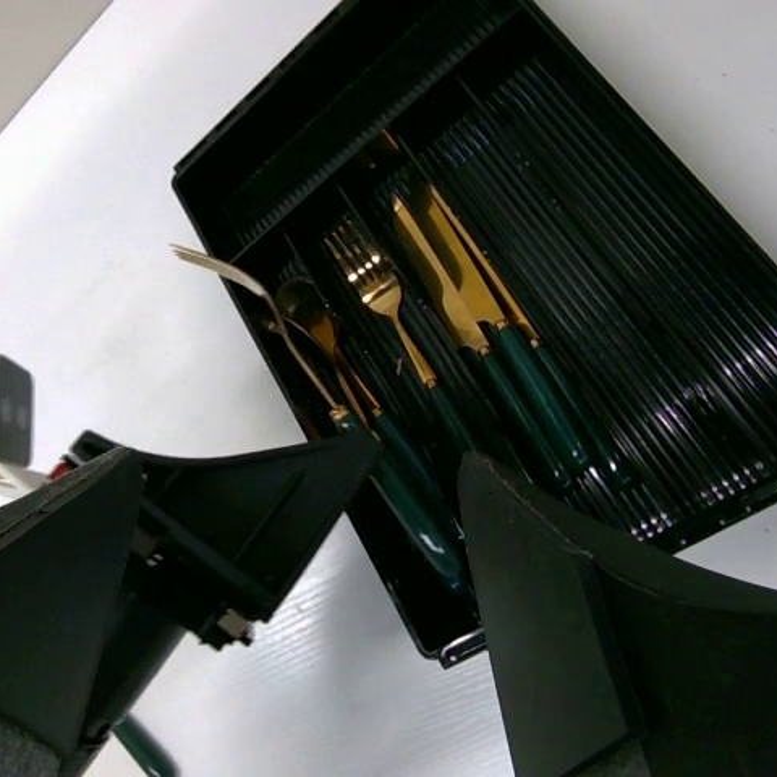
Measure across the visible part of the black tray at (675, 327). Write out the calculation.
Physical span ≈ 32.9 cm
Opposite edges: (298, 49), (740, 517)
Span in the image = √((740 - 298)² + (517 - 49)²) = 644 px
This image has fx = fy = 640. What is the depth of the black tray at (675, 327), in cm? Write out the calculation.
Depth = focal length · physical span / span in the image = 640 · 32.9 / 644 = 32.7 cm
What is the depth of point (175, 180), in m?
0.403
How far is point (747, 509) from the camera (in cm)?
25.1
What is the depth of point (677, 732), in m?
0.063
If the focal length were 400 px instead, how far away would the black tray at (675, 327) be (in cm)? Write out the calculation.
Depth = focal length · physical span / span in the image = 400 · 32.9 / 644 = 20.4 cm
